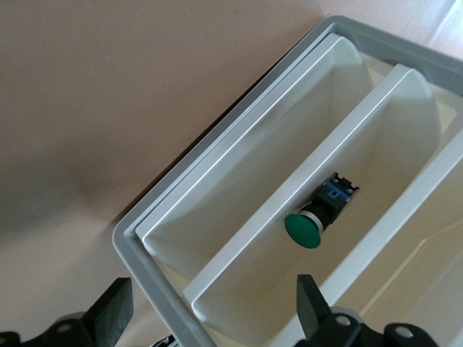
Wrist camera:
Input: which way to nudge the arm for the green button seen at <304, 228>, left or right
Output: right
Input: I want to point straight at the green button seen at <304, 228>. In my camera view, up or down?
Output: up
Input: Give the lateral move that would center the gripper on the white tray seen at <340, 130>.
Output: right: 94mm
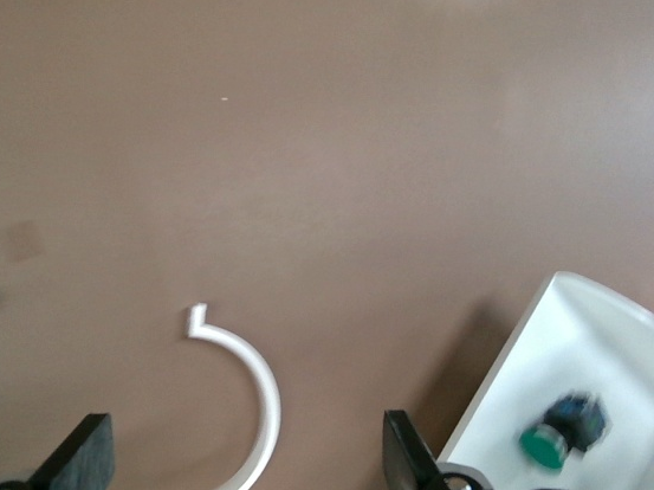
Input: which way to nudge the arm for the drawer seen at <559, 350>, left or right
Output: right
